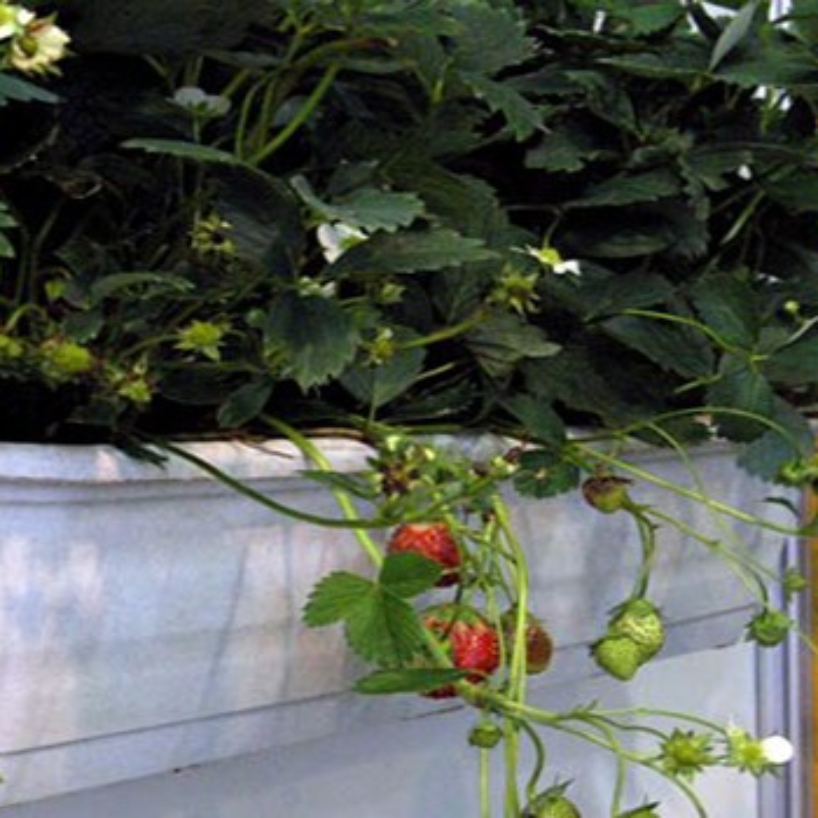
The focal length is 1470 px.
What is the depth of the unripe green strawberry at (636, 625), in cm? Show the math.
Endpoints: (616, 607), (663, 644)
Actual span ≈ 2.3 cm
Apparent span = √((663 - 616)² + (644 - 607)²) = 60 px
Distance = focal length × actual span / apparent span = 1470 × 2.3 / 60 = 56.3 cm
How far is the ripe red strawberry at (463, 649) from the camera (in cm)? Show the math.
Endpoints: (448, 612), (448, 698)
Actual span ≈ 3.1 cm
Apparent span = 698 - 612 = 86 px
Distance = focal length × actual span / apparent span = 1470 × 3.1 / 86 = 53.0 cm
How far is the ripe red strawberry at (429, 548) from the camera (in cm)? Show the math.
Endpoints: (387, 550), (460, 551)
Actual span ≈ 2.6 cm
Apparent span = √((460 - 387)² + (551 - 550)²) = 73 px
Distance = focal length × actual span / apparent span = 1470 × 2.6 / 73 = 52.4 cm
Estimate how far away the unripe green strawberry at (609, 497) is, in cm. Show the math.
Endpoints: (581, 493), (629, 494)
Actual span ≈ 1.9 cm
Apparent span = √((629 - 581)² + (494 - 493)²) = 48 px
Distance = focal length × actual span / apparent span = 1470 × 1.9 / 48 = 58.2 cm
